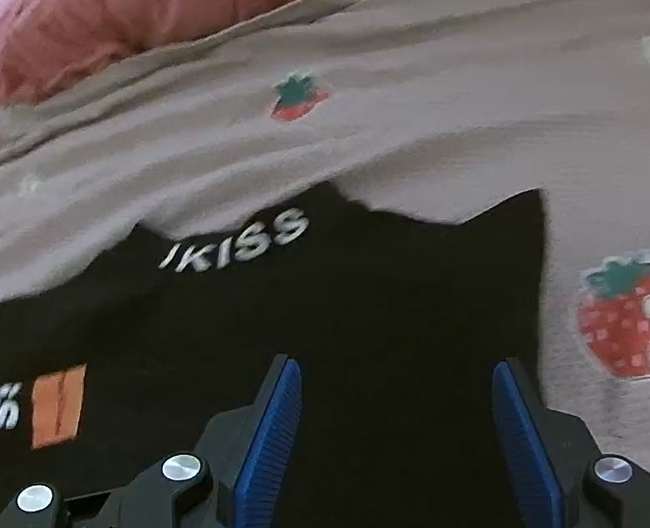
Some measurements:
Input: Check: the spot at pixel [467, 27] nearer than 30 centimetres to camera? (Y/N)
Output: N
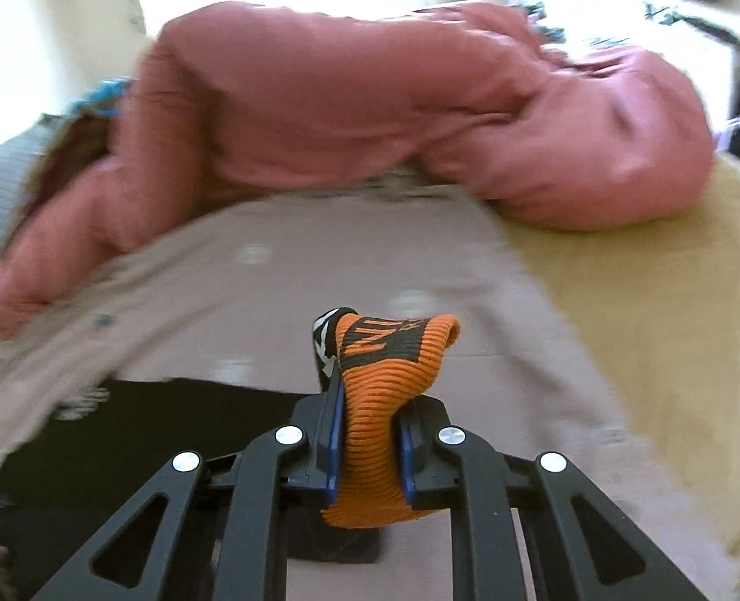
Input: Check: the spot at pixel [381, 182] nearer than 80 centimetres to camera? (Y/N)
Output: Y
